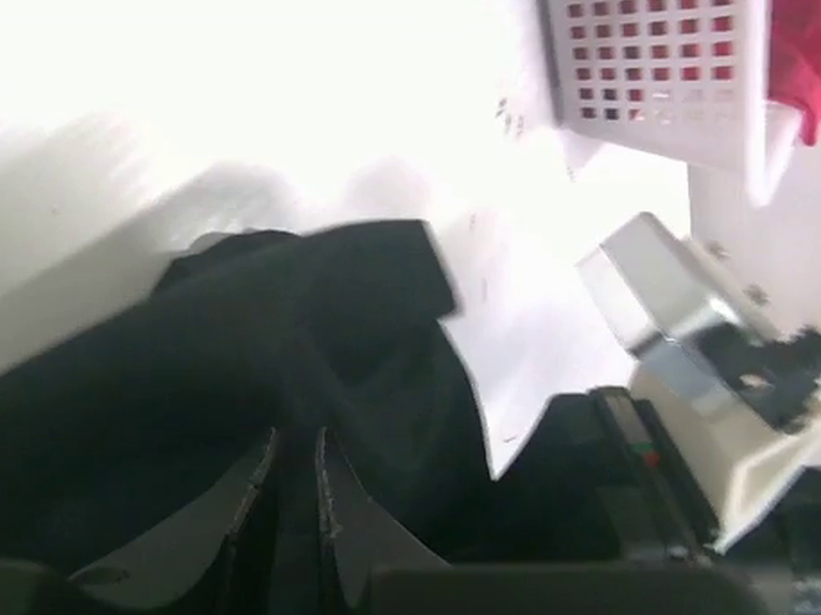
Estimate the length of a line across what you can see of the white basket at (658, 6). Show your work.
True size ~ 10.1 cm
Edge pixels: (559, 77), (767, 47)
Apparent size = sqrt((767 - 559)**2 + (77 - 47)**2) = 210 px
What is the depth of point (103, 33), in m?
0.18
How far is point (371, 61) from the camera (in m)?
0.26
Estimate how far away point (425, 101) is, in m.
0.29
